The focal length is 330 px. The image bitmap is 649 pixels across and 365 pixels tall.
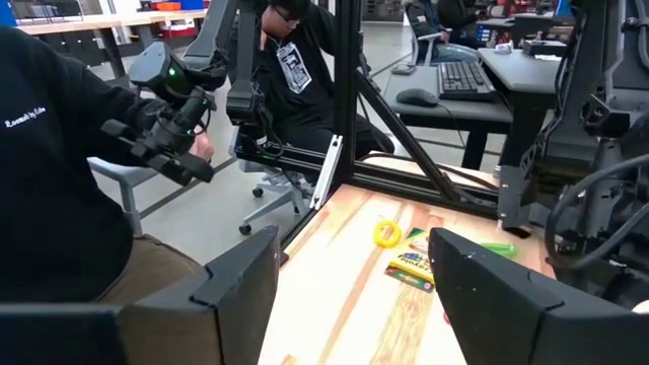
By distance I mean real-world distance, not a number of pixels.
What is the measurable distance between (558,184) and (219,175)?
7.167 ft

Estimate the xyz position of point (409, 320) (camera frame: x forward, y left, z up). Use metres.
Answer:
(0.410, -0.106, -0.172)

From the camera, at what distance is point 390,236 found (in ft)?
1.78

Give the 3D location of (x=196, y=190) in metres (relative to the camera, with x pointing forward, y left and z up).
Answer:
(2.223, 0.871, -0.042)

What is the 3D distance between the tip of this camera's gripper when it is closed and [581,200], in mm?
334

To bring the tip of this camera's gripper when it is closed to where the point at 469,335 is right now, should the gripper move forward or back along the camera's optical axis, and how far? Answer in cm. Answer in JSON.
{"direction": "back", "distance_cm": 2.7}

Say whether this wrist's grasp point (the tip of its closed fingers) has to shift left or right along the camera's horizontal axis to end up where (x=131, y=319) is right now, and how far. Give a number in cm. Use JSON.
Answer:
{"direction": "left", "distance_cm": 3.3}

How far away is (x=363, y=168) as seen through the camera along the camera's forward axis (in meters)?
0.71

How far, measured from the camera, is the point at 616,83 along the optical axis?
1.127 feet

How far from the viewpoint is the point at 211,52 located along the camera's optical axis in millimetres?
551

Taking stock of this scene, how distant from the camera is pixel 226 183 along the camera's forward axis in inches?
90.38

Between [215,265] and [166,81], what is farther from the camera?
[166,81]

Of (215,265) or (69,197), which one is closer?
(215,265)

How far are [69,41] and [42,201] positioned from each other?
290.9 cm

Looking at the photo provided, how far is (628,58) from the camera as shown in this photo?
0.35 m

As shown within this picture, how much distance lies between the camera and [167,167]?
50.4cm

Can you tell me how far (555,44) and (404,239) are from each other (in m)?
1.08

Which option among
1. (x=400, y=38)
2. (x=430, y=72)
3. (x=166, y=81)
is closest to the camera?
(x=166, y=81)

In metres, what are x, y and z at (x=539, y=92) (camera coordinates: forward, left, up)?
(0.795, -0.525, 0.222)

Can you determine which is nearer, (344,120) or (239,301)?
(239,301)

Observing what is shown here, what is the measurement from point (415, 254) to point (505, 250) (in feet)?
0.48

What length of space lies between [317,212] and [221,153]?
7.331ft

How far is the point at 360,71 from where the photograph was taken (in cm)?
56.9

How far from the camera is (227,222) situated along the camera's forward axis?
191.0cm

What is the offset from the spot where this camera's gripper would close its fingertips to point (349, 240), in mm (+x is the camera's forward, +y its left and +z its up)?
(433, -30, -75)

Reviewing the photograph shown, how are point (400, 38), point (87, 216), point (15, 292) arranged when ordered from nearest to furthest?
point (15, 292) → point (87, 216) → point (400, 38)

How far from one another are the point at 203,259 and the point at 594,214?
5.400 feet
